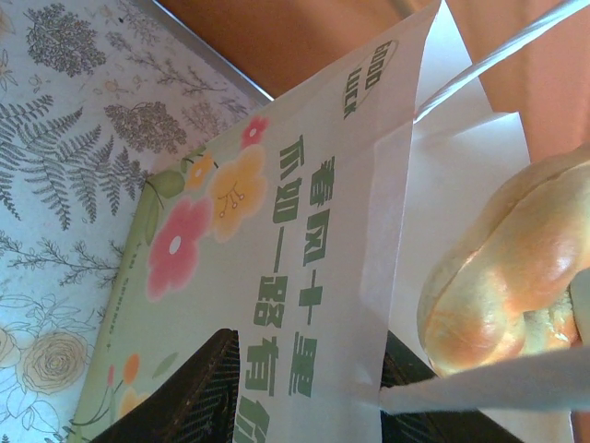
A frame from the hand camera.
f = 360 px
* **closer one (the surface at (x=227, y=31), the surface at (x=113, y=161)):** The surface at (x=113, y=161)
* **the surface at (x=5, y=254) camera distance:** 23.7 cm
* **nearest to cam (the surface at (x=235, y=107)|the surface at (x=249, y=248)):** The surface at (x=249, y=248)
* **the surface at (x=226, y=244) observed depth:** 18.2 cm
